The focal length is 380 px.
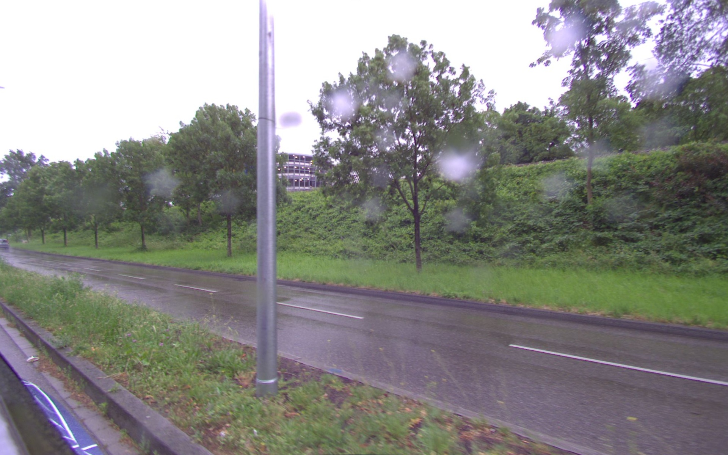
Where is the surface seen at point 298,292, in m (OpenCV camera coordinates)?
(-2.29, 2.48, 14.45)

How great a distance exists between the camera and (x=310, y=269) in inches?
670

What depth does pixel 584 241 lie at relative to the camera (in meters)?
15.7

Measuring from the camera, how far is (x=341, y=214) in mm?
29310

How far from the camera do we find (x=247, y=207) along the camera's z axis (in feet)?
73.5

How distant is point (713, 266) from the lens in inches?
454

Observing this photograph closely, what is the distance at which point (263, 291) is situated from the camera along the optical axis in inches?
636

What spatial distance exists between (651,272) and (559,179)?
34.3ft

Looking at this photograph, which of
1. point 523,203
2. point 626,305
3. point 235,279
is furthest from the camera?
point 523,203

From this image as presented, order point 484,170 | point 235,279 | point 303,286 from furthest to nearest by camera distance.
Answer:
point 235,279
point 484,170
point 303,286

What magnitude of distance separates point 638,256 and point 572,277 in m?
3.31

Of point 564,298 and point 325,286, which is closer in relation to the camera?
point 564,298

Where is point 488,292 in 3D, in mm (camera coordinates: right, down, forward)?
(3371, 1659, 9798)

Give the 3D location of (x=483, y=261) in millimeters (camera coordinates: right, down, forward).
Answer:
(5409, 1500, 16345)

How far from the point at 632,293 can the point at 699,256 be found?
5521 millimetres

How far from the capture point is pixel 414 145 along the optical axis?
45.0ft

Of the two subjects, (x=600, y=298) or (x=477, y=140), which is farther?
(x=477, y=140)

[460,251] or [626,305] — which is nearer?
[626,305]

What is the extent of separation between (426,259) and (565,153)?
94.8ft

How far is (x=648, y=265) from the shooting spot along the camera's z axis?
12614mm

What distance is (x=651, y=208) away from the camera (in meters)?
16.0

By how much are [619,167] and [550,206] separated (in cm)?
410

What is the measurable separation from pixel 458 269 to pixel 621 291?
6.25 m
